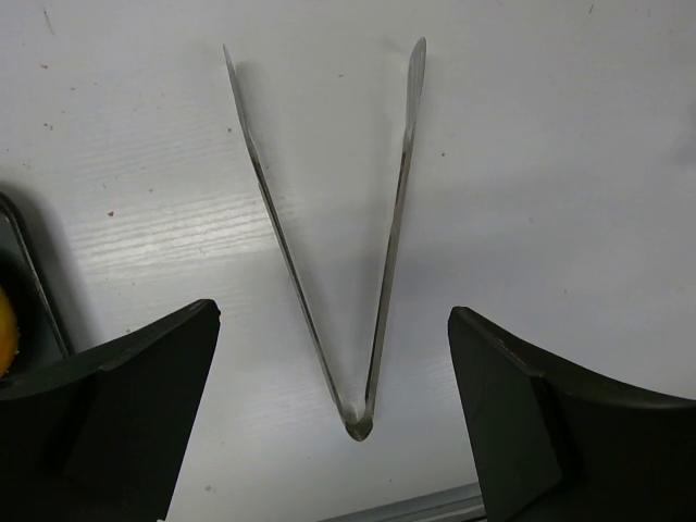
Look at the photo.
- Please compute the straight-line distance between pixel <119, 121> and pixel <336, 373>. [cm] Number only.
= 22.8
- Depth of pixel <448, 474> from the viewer, in cm? Number only.
= 32.9
- Camera distance of pixel <667, 32>, in cm? Number only.
= 32.1
- Pixel <119, 121> — depth, in cm? Number only.
= 28.1
- Is pixel <381, 419> less than 71 cm from the camera? True or false?
= true
- Checking: how far is pixel <448, 474> from pixel <313, 212>, in cm? Number only.
= 22.6
- What's the z-distance of pixel <313, 212> from the camera, in cm? Number only.
= 30.1
- How far does pixel <489, 123> sit from pixel <667, 32>, in cm? Number only.
= 15.7
